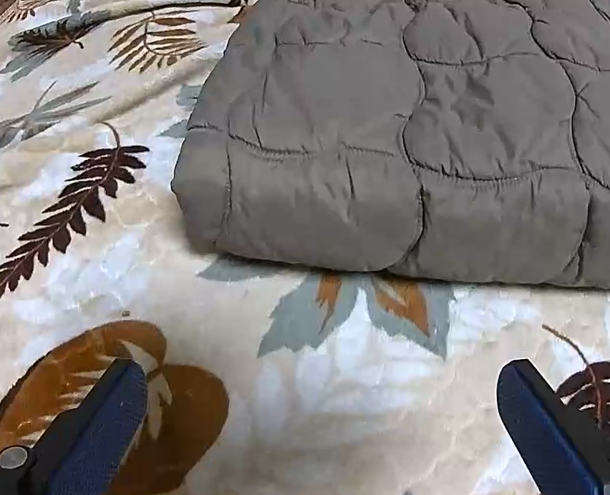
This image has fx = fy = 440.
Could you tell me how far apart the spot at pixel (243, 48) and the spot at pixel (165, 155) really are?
4.1 inches.

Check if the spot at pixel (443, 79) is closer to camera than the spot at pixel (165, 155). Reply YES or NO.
YES.

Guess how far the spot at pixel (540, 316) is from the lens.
9.8 inches.

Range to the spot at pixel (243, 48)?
11.5 inches.

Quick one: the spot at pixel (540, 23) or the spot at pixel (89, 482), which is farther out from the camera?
The spot at pixel (540, 23).

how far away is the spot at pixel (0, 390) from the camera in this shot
8.5 inches.

